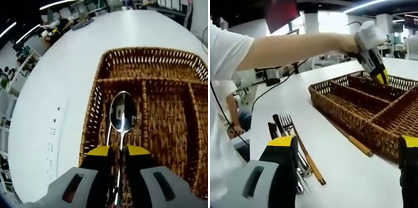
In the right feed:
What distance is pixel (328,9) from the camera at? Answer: 139.8 inches, roughly.
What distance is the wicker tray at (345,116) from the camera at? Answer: 8.7 inches, roughly.
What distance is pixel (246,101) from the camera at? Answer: 102.8 inches, roughly.
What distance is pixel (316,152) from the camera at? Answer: 8.1 inches, roughly.
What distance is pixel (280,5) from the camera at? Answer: 26.6 inches, roughly.
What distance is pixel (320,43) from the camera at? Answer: 12.2 inches, roughly.
